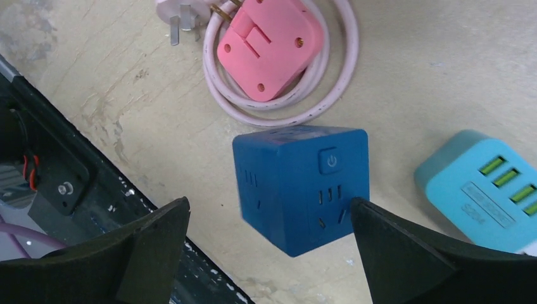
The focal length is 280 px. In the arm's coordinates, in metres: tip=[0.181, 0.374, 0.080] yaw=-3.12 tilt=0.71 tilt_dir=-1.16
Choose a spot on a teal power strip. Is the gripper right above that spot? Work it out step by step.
Teal power strip: pixel (476, 180)
Spot straight below the gripper: (270, 204)
Offset right in the picture ≈ 0.107 m
Offset up in the picture ≈ 0.013 m
Picture right, in the arm's axes = (cos(yaw), sin(yaw)) = (cos(-3.12), sin(-3.12)) = (-1.000, -0.022)
Picture up, in the arm's axes = (-sin(yaw), cos(yaw)) = (0.022, -1.000)
Move = offset right × picture right + offset up × picture up = 0.107 × (-1.000, -0.022) + 0.013 × (0.022, -1.000) = (-0.107, -0.015) m
Target = tip + move = (0.181, 0.374) + (-0.107, -0.015) = (0.074, 0.359) m
Distance to move = √((-0.107)² + (-0.015)²) = 0.108 m
Lined up (within 0.02 m)? 0.108 ≥ 0.02, so no
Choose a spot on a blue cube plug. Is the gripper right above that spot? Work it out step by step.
Blue cube plug: pixel (303, 163)
Spot straight below the gripper: (270, 204)
Offset right in the picture ≈ 0.019 m
Offset up in the picture ≈ 0.026 m
Picture right, in the arm's axes = (cos(yaw), sin(yaw)) = (cos(-3.12), sin(-3.12)) = (-1.000, -0.022)
Picture up, in the arm's axes = (-sin(yaw), cos(yaw)) = (0.022, -1.000)
Move = offset right × picture right + offset up × picture up = 0.019 × (-1.000, -0.022) + 0.026 × (0.022, -1.000) = (-0.018, -0.026) m
Target = tip + move = (0.181, 0.374) + (-0.018, -0.026) = (0.163, 0.348) m
Distance to move = √((-0.018)² + (-0.026)²) = 0.032 m
Lined up (within 0.02 m)? 0.032 ≥ 0.02, so no
